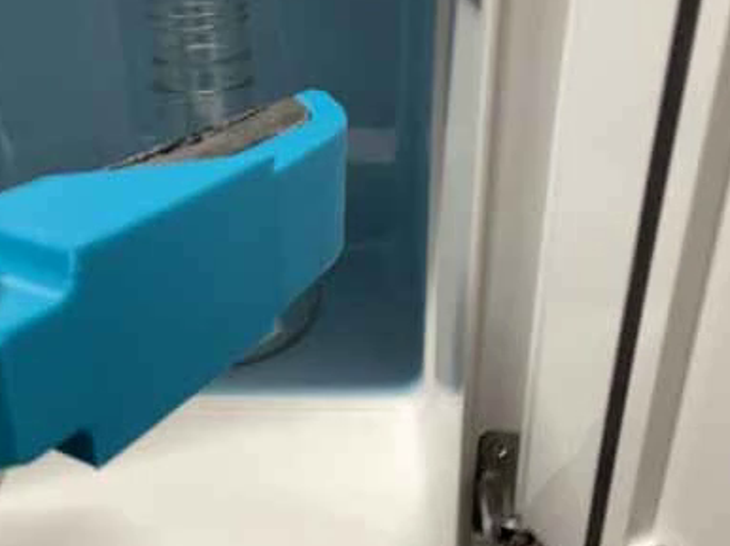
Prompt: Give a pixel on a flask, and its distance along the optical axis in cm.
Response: (x=201, y=53), 37 cm

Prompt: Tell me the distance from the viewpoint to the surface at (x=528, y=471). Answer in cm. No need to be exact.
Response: 20 cm.

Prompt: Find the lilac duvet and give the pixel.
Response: Not in view.

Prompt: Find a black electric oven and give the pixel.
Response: Not in frame.

